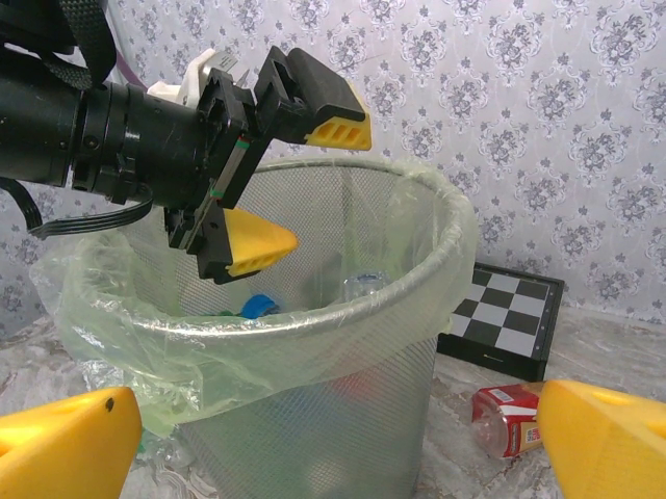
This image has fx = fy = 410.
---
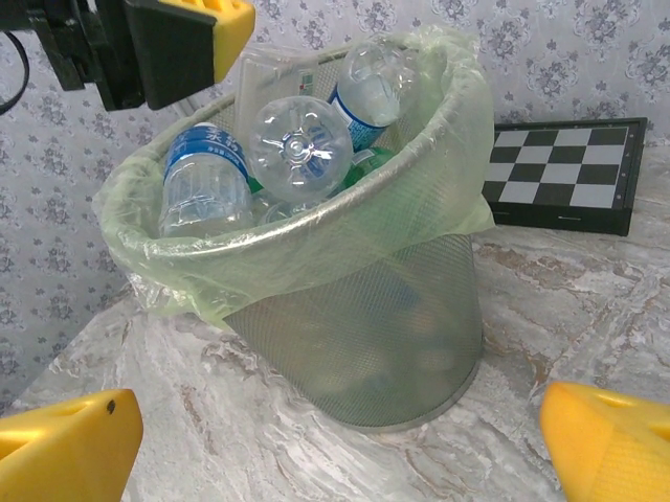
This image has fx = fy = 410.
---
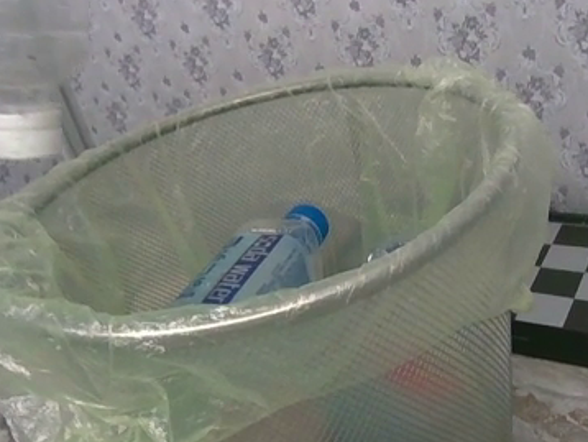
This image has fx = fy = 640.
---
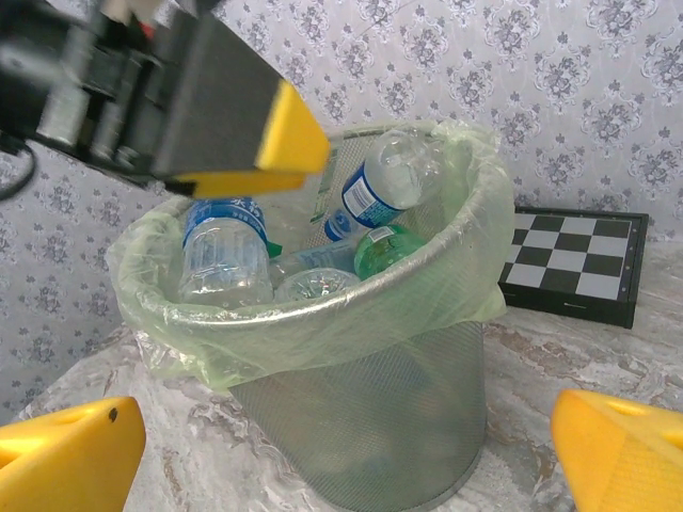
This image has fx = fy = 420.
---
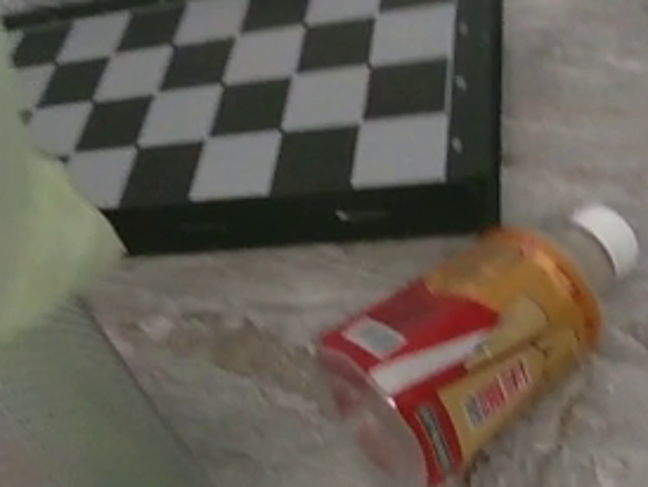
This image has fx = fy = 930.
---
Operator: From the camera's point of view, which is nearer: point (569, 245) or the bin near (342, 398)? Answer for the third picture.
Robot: The bin near (342, 398)
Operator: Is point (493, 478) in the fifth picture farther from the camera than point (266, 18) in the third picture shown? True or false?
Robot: False
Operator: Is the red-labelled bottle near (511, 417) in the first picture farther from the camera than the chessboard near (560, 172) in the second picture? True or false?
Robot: False
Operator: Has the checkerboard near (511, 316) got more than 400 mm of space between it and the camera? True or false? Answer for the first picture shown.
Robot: True
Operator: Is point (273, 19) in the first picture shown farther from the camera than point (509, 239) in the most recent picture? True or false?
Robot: True
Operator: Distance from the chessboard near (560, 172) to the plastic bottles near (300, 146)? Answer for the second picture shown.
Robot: About 409 mm
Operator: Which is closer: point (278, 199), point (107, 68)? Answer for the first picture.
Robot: Point (107, 68)
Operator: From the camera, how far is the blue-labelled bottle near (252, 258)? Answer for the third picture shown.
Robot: About 382 mm
